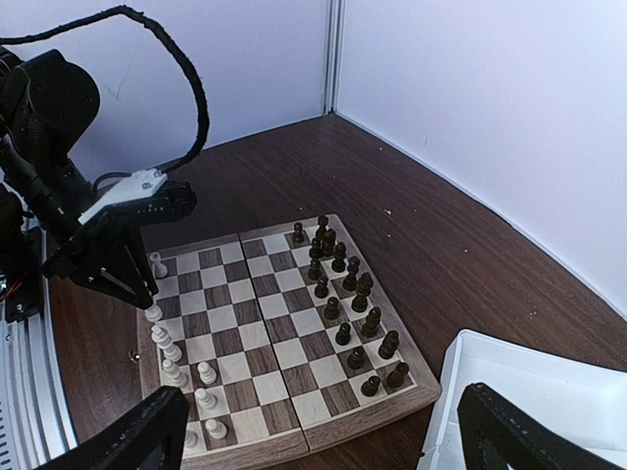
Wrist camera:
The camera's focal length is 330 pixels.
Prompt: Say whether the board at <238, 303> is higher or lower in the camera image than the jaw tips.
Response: Higher

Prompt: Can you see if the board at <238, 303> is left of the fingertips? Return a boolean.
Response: True

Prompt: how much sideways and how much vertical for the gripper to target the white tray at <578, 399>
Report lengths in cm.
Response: 32.2 right / 21.8 down

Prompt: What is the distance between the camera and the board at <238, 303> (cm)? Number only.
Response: 36.0

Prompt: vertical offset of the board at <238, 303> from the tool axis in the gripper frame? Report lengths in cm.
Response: 13.0 down

